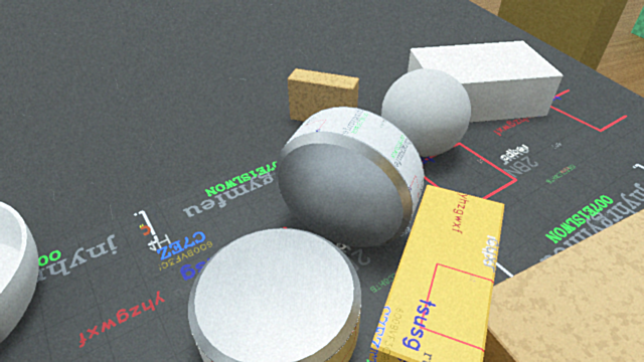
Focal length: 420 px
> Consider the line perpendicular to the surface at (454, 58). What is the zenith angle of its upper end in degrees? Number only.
0
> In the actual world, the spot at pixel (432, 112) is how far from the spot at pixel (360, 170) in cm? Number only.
10.0
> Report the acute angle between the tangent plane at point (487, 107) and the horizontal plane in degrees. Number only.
90
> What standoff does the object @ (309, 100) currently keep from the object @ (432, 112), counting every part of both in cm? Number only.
2.7
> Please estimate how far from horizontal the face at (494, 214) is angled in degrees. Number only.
0
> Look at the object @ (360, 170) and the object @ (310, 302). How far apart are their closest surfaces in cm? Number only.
2.0
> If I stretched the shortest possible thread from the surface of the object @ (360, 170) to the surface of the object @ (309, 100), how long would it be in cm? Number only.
9.0
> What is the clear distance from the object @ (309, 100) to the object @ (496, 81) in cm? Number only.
5.9
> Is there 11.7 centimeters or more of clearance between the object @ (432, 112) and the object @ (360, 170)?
No.
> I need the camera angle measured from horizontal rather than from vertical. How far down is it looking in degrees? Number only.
42
